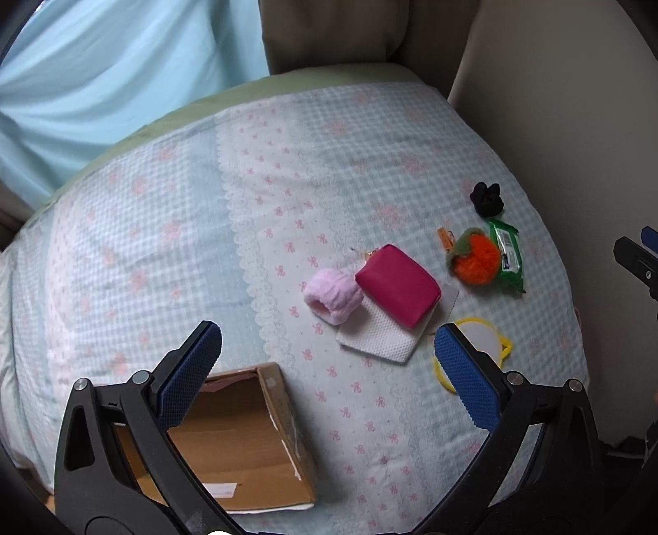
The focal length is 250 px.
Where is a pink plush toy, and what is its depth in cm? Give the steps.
Position in the image: (332, 294)
Edges: (313, 276), (351, 311)
Size in the image = sqrt((351 - 313)**2 + (311 - 276)**2) = 52 px
Actual size ~ 6.4 cm
Depth = focal length * actual size / size in the image = 250 * 6.4 / 52 = 30.8 cm
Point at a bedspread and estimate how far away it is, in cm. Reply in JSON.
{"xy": [216, 222], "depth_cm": 38.1}
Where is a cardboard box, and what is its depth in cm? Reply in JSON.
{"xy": [238, 437], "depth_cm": 26.4}
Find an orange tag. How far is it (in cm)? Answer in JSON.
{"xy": [446, 236], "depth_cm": 36.9}
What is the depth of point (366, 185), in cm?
40.1
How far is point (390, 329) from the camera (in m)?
0.32
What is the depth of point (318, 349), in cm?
32.0
